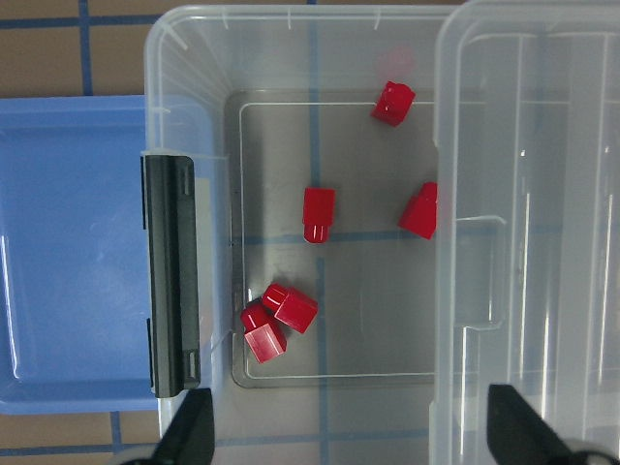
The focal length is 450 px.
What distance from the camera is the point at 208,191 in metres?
0.408

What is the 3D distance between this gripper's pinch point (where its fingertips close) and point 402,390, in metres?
0.391

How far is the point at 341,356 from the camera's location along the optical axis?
1.683ft

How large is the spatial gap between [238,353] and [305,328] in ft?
0.295

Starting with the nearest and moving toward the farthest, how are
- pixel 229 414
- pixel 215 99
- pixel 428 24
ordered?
1. pixel 428 24
2. pixel 215 99
3. pixel 229 414

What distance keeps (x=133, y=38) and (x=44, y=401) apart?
0.409 m

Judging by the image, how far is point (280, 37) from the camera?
13.38 inches

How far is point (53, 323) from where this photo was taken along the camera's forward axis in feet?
1.653

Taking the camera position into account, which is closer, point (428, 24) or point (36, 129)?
point (428, 24)

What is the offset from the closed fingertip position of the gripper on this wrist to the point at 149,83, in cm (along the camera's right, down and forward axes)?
(-12.6, -16.1, 14.9)

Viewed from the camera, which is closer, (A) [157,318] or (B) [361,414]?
(A) [157,318]

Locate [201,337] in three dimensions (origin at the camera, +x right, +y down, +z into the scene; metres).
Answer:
(-0.090, 0.084, 0.355)

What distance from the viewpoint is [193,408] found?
0.130m

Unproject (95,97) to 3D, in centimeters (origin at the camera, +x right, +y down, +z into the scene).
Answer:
(-22.1, -13.6, 45.3)

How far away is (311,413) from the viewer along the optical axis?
20.48 inches

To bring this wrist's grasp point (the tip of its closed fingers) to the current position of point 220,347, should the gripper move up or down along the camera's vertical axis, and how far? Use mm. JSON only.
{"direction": "down", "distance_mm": 62}

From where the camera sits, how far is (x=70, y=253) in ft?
1.624

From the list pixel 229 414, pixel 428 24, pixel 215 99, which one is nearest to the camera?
pixel 428 24

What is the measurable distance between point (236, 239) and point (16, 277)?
0.249 m

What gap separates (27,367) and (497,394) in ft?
1.785

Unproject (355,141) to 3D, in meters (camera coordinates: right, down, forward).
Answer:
(0.044, -0.097, 0.486)

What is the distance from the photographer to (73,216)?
0.490 meters

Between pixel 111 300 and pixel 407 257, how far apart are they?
33.5 centimetres

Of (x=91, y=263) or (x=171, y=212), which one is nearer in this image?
(x=171, y=212)

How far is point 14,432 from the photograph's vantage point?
0.517 m

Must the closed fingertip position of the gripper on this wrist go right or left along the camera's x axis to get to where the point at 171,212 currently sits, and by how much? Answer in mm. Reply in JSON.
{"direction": "left", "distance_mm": 114}

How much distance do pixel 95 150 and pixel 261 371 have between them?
0.304 metres
